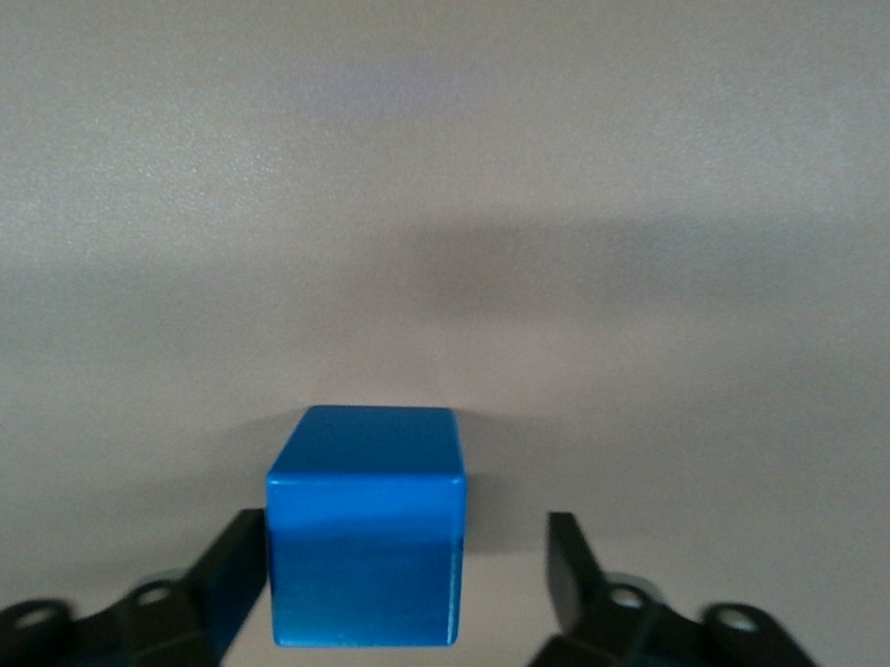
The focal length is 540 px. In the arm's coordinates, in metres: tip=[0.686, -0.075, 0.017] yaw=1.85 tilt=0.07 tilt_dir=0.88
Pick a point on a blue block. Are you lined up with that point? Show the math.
Blue block: at (365, 544)
Going straight down, the gripper lands at: (413, 531)
Offset right in the picture ≈ -0.011 m
Offset up in the picture ≈ 0.013 m, after correcting for the viewing angle (in raw pixels, the point is below the landing spot)
Picture right, in the arm's axes = (cos(yaw), sin(yaw)) = (cos(1.85), sin(1.85)) = (-0.276, 0.961)
Picture up, in the arm's axes = (-sin(yaw), cos(yaw)) = (-0.961, -0.276)
Move = offset right × picture right + offset up × picture up = -0.011 × (-0.276, 0.961) + 0.013 × (-0.961, -0.276) = (-0.009, -0.014) m
Target = tip + move = (0.686, -0.075) + (-0.009, -0.014) = (0.677, -0.089) m
Distance to move = √((-0.009)² + (-0.014)²) = 0.017 m
Lined up (within 0.02 m)? 0.017 < 0.02, so yes
